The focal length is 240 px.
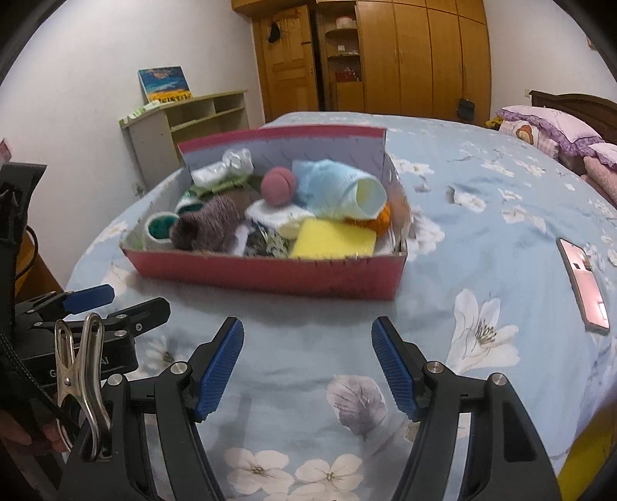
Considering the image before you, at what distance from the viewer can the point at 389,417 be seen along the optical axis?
0.383 feet

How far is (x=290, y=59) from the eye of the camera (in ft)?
7.689

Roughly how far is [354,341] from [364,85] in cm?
293.3

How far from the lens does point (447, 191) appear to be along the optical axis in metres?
0.275

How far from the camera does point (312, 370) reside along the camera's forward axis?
14.8 cm

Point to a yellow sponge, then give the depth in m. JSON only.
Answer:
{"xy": [333, 240], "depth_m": 0.199}

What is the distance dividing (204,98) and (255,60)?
6.766 ft

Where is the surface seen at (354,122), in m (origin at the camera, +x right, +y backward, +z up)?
(0.181, -0.809, 0.532)

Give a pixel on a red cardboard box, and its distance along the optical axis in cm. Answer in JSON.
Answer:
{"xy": [269, 276], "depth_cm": 17.7}

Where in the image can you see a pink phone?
(584, 283)

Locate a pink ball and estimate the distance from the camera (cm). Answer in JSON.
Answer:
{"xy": [278, 186], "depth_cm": 23.6}

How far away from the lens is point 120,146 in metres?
1.030

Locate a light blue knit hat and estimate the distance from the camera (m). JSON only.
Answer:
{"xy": [335, 189], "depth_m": 0.203}

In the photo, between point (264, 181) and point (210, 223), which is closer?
point (210, 223)

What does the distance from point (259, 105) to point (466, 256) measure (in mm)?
3537

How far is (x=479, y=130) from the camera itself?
33.78 inches

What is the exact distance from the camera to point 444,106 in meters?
2.014

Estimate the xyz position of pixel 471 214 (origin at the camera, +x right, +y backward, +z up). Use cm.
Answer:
(20.4, -24.3, 5.6)

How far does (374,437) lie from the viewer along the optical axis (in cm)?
10.9

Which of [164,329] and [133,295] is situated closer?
[164,329]

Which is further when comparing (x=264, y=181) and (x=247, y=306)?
(x=264, y=181)

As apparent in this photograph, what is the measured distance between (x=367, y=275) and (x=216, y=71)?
2.741 meters
